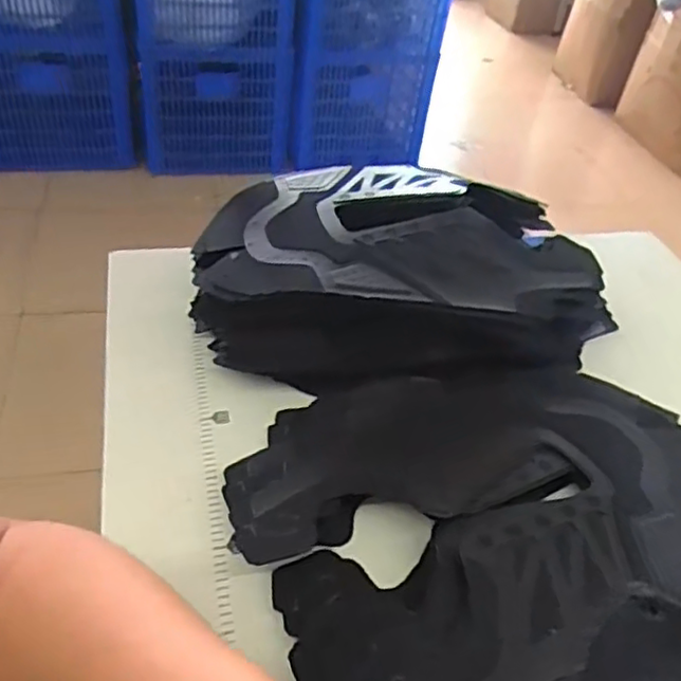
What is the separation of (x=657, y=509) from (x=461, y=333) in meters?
0.163

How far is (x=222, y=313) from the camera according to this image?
1.595 feet

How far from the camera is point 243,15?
2209mm

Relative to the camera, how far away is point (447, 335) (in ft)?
1.575

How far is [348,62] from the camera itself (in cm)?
244.3

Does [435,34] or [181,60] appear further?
[435,34]

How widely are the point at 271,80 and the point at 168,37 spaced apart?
412 millimetres

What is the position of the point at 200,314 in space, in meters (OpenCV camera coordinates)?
(-0.102, -0.019, 0.507)

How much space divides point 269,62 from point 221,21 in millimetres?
205

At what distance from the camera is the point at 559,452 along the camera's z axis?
1.484ft

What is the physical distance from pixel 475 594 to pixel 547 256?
0.908ft

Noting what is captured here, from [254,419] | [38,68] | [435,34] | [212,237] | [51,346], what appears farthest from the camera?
[435,34]

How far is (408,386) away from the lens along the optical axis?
1.575ft

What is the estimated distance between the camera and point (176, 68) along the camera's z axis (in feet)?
7.319

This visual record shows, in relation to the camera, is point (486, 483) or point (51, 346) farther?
point (51, 346)

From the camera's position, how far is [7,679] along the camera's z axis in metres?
0.254

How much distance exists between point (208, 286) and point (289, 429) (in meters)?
0.115

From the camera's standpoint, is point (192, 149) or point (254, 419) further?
point (192, 149)

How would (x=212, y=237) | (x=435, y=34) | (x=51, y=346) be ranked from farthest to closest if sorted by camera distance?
(x=435, y=34)
(x=51, y=346)
(x=212, y=237)

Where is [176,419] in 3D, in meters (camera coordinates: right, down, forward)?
(-0.111, 0.053, 0.468)

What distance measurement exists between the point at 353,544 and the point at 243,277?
0.198 metres

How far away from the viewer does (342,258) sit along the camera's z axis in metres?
0.485

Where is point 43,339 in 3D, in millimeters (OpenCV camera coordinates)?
(-733, -1, 1719)
